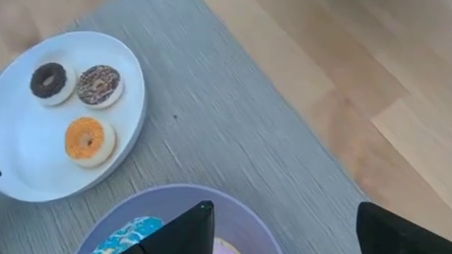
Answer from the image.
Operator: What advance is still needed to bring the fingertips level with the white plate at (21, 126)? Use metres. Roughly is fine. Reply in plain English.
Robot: Ignoring sideways offset, the white plate at (21, 126) is ahead of the fingertips along the gripper's pointing direction by 0.27 metres.
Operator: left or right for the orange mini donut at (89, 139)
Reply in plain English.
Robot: The side of the gripper that the orange mini donut at (89, 139) is on is the left.
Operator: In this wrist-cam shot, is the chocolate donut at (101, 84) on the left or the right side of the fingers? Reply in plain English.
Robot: In this image, the chocolate donut at (101, 84) sits on the gripper's left.
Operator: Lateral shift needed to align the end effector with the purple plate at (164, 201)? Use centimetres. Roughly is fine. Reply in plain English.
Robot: The lateral shift required before the jaws line up with the purple plate at (164, 201) is 10 centimetres left.
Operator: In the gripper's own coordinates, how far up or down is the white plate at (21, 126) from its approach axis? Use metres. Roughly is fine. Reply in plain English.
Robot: The up/down offset of the white plate at (21, 126) from the tool axis, in the tool frame, is 0.03 metres down.
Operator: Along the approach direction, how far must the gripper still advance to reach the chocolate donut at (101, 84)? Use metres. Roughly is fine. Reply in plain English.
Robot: Projected onto the approach axis, the distance from the fingertips to the chocolate donut at (101, 84) comes to 0.27 metres.
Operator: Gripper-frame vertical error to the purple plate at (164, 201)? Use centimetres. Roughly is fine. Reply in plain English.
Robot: For the arm to point straight at the purple plate at (164, 201), its up/down shift in the gripper frame is 8 centimetres down.
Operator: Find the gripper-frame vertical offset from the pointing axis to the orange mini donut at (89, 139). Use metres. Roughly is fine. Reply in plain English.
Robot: The gripper's vertical error to the orange mini donut at (89, 139), expressed in its own frame, is 0.03 metres down.
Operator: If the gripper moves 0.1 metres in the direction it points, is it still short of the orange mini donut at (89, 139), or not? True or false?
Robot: True.
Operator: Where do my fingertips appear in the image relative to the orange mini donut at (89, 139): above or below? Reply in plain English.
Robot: The fingertips appear below the orange mini donut at (89, 139) in the image.
